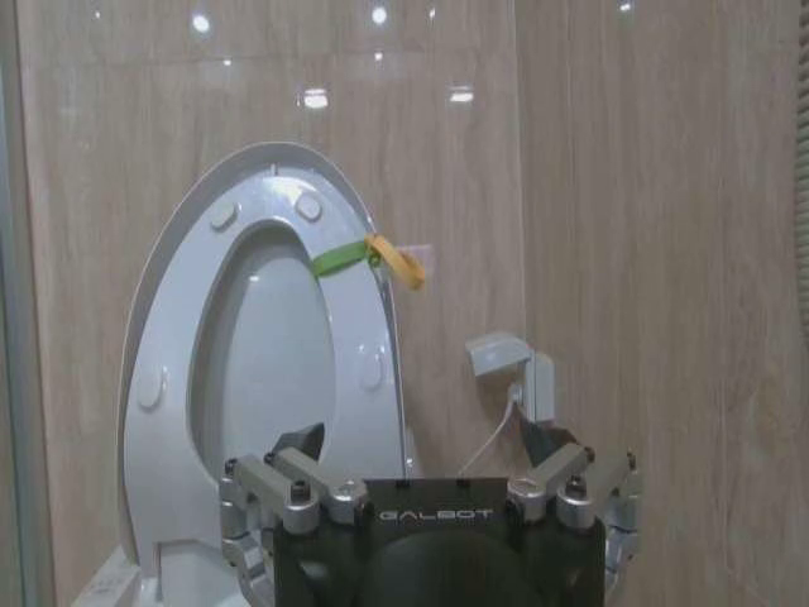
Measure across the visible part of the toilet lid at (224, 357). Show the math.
Physical size ≈ 38.3 cm
Edges: (122, 366), (396, 344)
Apparent size = √((396 - 122)² + (366 - 344)²) = 275 px
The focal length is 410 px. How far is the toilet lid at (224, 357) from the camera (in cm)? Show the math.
Depth = focal length × physical size / apparent size = 410 × 38.3 / 275 = 57.1 cm
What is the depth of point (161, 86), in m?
0.869
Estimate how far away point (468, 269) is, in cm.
90.9
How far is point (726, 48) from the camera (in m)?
0.354
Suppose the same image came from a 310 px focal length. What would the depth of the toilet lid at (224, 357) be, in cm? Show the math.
Depth = focal length × physical size / apparent size = 310 × 38.3 / 275 = 43.2 cm
